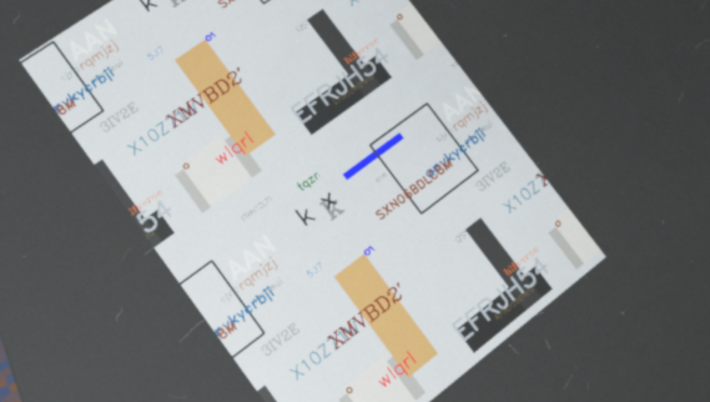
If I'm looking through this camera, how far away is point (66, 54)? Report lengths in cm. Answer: 37.1 cm
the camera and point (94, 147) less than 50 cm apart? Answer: Yes
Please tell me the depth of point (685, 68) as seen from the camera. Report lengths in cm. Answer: 41.9 cm
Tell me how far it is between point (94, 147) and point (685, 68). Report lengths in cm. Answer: 36.6 cm
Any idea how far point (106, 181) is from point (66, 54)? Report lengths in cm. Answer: 7.9 cm
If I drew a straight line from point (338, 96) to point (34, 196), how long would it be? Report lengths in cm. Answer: 18.3 cm
